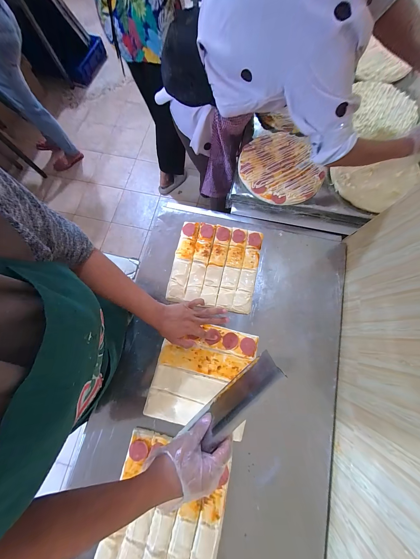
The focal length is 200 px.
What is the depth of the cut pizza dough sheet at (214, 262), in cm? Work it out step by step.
Edge pixels: (173, 259), (257, 274)
Actual size ≈ 25.1 cm
Size in the image = √((257 − 173)² + (274 − 259)²) = 85 px
Distance from the camera = focal length × actual size / size in the image = 200 × 25.1 / 85 = 59.1 cm
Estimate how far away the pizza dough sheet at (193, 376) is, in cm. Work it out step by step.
Edge pixels: (211, 327), (185, 424)
Actual size ≈ 26.1 cm
Size in the image = √((211 − 185)² + (424 − 327)²) = 100 px
Distance from the camera = focal length × actual size / size in the image = 200 × 26.1 / 100 = 52.2 cm
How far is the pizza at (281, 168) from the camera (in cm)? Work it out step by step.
Edge pixels: (238, 170), (326, 170)
Actual size ≈ 29.7 cm
Size in the image = 326 − 238 = 88 px
Distance from the camera = focal length × actual size / size in the image = 200 × 29.7 / 88 = 67.5 cm
